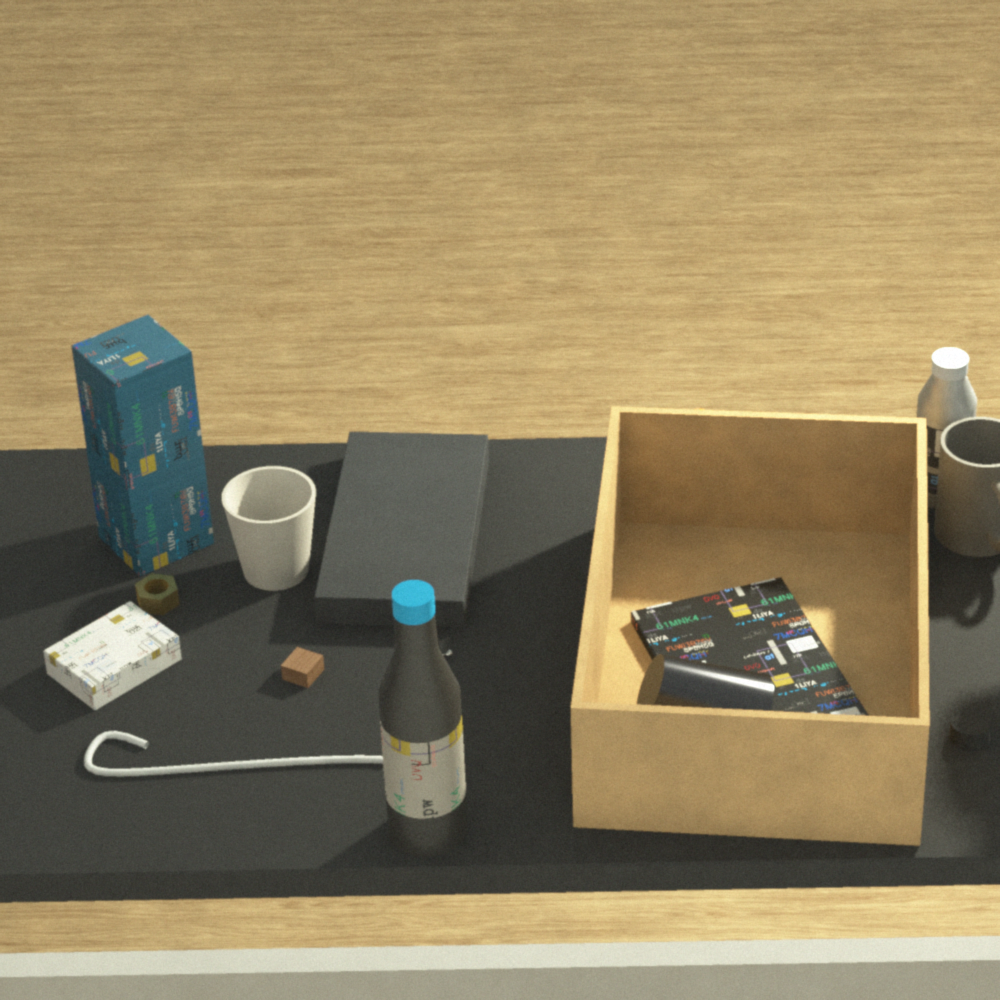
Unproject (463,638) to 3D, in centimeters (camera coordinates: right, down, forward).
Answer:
(-3.0, 11.3, 238.4)

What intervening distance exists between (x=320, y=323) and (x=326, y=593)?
5.330 ft

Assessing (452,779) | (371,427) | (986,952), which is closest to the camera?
(986,952)

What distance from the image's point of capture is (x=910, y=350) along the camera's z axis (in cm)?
388.5

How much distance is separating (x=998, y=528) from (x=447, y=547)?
460mm

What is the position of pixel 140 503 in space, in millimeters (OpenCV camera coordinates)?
(-299, 3, 2420)

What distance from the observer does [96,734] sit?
230.5cm

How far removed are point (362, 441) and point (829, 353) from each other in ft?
4.751

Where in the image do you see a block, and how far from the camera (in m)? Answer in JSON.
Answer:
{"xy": [302, 667], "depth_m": 2.339}

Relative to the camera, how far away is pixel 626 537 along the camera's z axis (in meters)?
2.479

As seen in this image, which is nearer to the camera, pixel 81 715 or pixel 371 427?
pixel 81 715

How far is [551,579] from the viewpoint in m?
2.442

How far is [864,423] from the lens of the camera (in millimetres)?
2405

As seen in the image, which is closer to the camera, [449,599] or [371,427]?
[449,599]

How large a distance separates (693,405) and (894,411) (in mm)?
260

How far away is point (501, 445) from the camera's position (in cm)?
259.5

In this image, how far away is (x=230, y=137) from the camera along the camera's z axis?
438.9 centimetres

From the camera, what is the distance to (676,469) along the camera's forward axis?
96.63 inches
